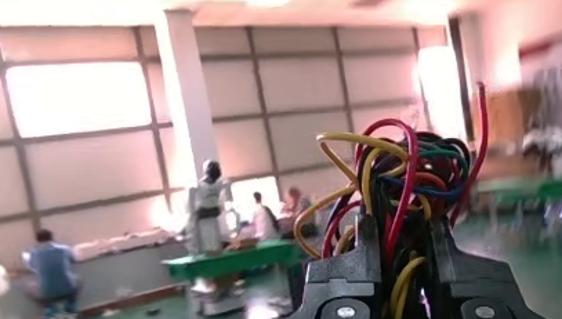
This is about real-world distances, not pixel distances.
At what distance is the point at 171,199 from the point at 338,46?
109.62 inches

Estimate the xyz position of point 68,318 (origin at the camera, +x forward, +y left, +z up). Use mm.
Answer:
(6658, 2268, -1723)

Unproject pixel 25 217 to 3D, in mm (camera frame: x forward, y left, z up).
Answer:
(6498, 2582, -615)

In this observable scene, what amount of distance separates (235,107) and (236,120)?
6.35 inches

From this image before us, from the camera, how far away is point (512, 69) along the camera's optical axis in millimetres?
7467

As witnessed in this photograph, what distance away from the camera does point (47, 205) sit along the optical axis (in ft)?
21.669

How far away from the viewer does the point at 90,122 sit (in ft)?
22.297

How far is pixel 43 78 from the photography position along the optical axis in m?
6.660

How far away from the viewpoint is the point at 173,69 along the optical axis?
6.689 metres

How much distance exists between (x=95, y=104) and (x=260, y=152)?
1854 mm

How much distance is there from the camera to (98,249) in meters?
6.866

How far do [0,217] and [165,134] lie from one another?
1.857 m

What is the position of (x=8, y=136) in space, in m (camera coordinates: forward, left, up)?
(6.486, 2.693, 0.208)

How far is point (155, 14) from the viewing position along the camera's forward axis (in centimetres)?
656.7

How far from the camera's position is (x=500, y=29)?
7569 millimetres

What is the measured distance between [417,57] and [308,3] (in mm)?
2156

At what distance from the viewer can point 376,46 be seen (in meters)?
7.844
